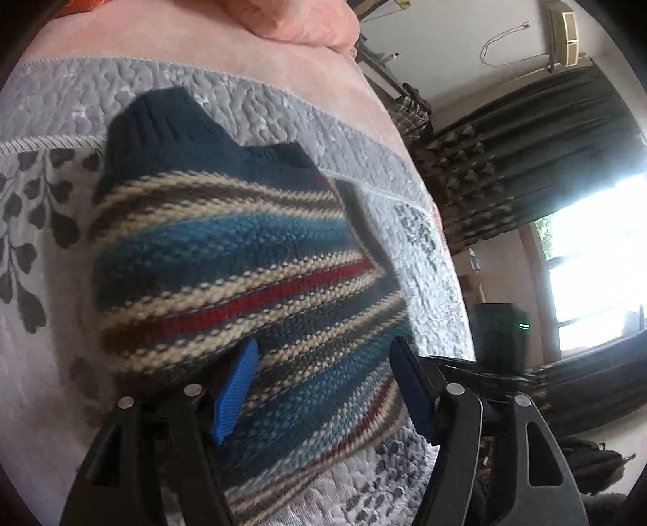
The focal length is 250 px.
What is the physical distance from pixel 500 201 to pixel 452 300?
178.5 centimetres

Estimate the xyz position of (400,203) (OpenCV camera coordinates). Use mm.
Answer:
(152, -142, 462)

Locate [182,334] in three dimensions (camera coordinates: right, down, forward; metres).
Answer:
(-0.066, 0.027, 0.100)

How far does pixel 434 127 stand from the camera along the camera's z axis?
198.5 centimetres

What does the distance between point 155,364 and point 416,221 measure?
51.0 centimetres

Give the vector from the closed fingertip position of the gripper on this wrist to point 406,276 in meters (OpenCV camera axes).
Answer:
(0.132, -0.033, 0.248)

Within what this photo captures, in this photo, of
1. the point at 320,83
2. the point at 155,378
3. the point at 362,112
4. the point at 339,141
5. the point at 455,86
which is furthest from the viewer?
the point at 455,86

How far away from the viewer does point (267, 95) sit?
27.4 centimetres

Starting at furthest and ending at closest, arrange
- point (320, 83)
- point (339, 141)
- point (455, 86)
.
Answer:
1. point (455, 86)
2. point (320, 83)
3. point (339, 141)

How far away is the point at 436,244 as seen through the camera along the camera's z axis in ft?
1.812

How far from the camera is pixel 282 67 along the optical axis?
14.25 inches

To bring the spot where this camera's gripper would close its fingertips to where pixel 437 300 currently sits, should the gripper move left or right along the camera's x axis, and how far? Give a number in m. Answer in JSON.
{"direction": "right", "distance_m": 0.227}

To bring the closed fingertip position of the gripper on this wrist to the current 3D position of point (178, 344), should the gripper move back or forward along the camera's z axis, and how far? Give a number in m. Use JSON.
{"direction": "back", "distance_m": 0.034}

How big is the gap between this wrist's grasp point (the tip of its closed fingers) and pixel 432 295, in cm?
37.0

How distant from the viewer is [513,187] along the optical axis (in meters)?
1.559

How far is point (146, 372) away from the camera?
8.3cm

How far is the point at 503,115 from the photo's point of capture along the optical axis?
1.473 m

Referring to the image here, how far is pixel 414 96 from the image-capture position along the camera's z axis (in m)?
1.499

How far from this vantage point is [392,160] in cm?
53.1

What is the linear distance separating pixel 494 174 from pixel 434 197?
64.5 centimetres

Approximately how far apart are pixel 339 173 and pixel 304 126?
8.9cm

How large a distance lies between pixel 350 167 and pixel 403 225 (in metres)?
0.150

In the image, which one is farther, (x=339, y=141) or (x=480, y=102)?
(x=480, y=102)

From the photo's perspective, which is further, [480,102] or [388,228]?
[480,102]

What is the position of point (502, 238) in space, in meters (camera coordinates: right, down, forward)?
(1.533, -0.308, 1.702)

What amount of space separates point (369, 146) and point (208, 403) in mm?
519
